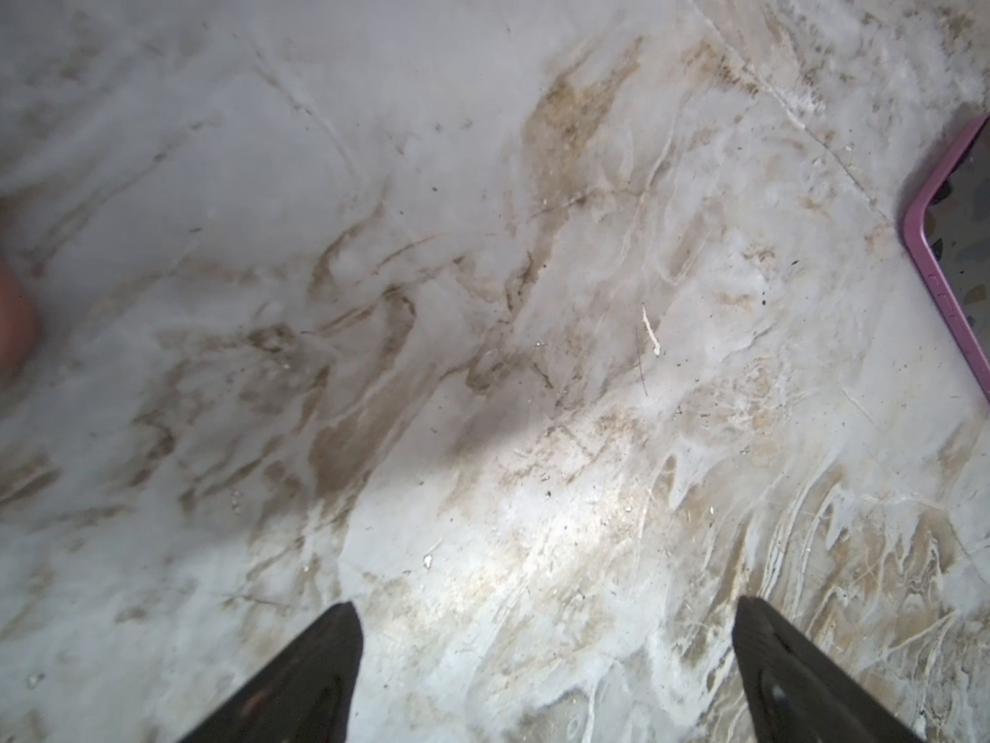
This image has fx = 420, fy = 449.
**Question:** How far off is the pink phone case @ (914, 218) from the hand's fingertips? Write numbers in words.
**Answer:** Two hundred twenty-four millimetres.

